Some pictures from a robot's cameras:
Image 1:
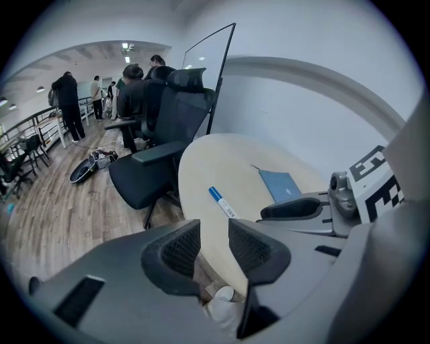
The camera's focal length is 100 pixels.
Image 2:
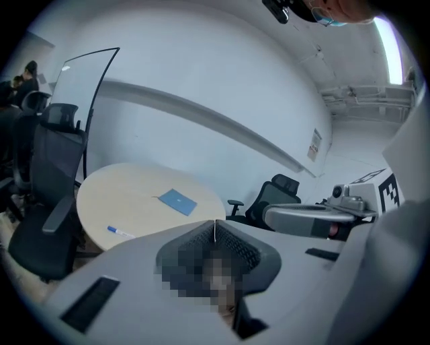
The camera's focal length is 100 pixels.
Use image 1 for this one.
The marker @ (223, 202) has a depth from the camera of 0.224 m.
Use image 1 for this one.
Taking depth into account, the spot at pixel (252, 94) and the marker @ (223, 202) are 1.228 m apart.
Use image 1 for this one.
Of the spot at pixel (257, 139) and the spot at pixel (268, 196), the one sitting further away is the spot at pixel (257, 139).
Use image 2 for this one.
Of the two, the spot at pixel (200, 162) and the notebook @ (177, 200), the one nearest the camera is the notebook @ (177, 200).
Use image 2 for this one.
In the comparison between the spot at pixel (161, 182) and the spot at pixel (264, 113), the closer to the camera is the spot at pixel (161, 182).
